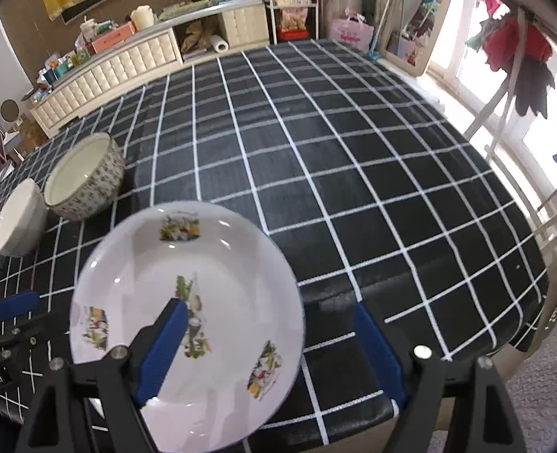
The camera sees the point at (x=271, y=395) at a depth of 105 millimeters.
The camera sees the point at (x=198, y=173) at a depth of 223 millimeters.
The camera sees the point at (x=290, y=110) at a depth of 264 millimeters.
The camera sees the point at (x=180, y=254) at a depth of 172 millimeters.
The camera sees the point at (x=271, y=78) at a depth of 311 millimeters.
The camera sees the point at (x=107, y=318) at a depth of 145 millimeters.
